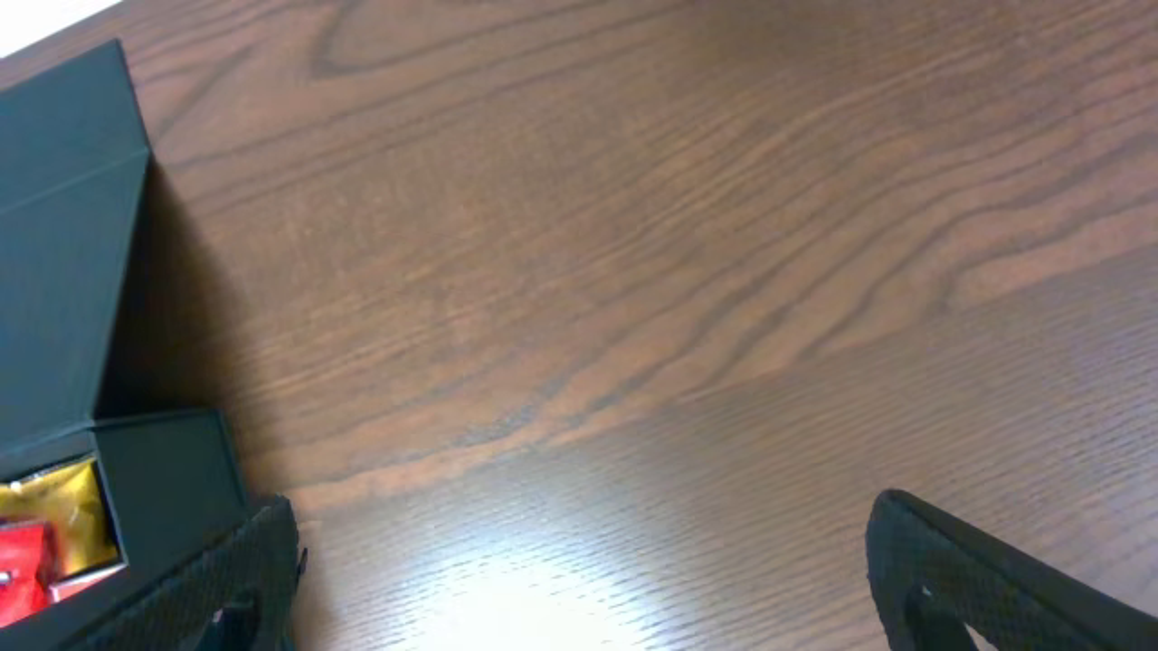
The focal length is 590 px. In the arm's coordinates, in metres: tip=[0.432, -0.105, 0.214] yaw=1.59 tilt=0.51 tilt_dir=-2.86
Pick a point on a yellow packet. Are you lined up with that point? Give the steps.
Yellow packet: at (55, 496)
Spot straight below the gripper: (634, 412)
Error right in the picture ≈ -0.330 m
Error up in the picture ≈ -0.054 m
Picture right, in the arm's axes = (cos(yaw), sin(yaw)) = (cos(1.59), sin(1.59)) = (-0.019, 1.000)
Picture up, in the arm's axes = (-sin(yaw), cos(yaw)) = (-1.000, -0.019)
Move = error right × picture right + error up × picture up = -0.330 × (-0.019, 1.000) + (-0.054) × (-1.000, -0.019) = (0.060, -0.329) m
Goal = tip + move = (0.432, -0.105) + (0.060, -0.329) = (0.492, -0.434) m
Distance to move = √(0.060² + (-0.329)²) = 0.334 m
Lined up (within 0.02 m)? 0.334 ≥ 0.02, so no
